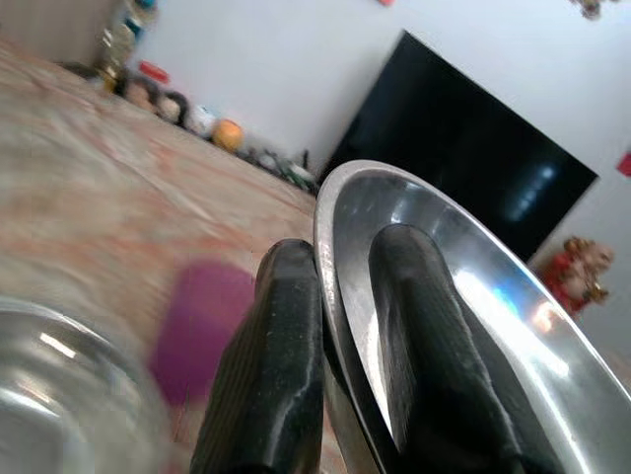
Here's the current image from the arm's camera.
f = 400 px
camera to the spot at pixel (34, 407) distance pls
20.3 centimeters.
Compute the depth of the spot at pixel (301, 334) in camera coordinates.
6.4 centimeters.
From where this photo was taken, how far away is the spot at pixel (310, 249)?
9.8 centimeters.
